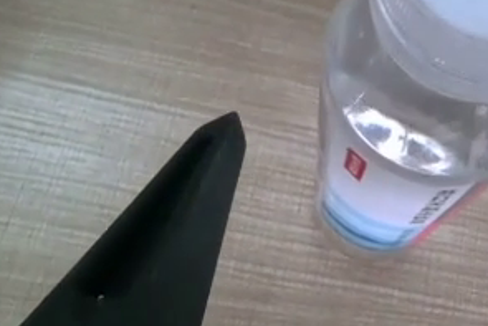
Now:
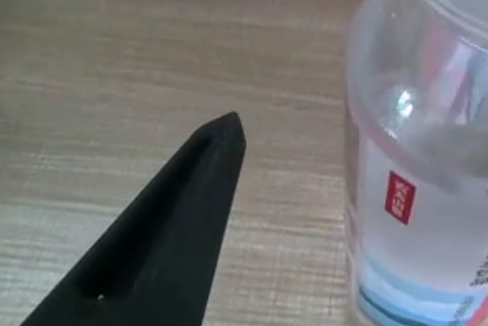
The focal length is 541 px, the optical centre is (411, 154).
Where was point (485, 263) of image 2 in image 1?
[420, 213]
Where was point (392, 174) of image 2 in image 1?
[350, 149]
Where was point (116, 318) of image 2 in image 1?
on the gripper
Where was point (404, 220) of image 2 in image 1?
[358, 178]
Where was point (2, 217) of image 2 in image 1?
[6, 91]
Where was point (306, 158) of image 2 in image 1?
[291, 66]
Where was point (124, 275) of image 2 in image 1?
on the gripper
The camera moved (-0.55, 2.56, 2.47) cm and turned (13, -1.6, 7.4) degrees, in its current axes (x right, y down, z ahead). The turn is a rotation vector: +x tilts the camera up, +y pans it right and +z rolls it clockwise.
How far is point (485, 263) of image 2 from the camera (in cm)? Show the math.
In image 1: (420, 213)
Lens distortion: small
Corrected for the turn = (420, 213) rotated by (-13, 1.6, -7.4) degrees = (452, 340)
Shift in y = 340 - 263 = 77 px
Pixels from centre = 340 - 154 = 186 px
Depth = (focal length × move down - pixels from centre × move ahead) / shift = (541 × 2.56 - 186 × 2.47) / 77 = (1384.96 - 459.42) / 77 = 925.54 / 77 = 12.0 cm
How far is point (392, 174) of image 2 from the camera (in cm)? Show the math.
In image 1: (350, 149)
Lens distortion: small
Corrected for the turn = (350, 149) rotated by (-13, 1.6, -7.4) degrees = (372, 280)
Shift in y = 280 - 174 = 106 px
Pixels from centre = 280 - 154 = 126 px
Depth = (focal length × move down - pixels from centre × move ahead) / shift = (541 × 2.56 - 126 × 2.47) / 106 = (1384.96 - 311.22) / 106 = 1073.74 / 106 = 10.1 cm
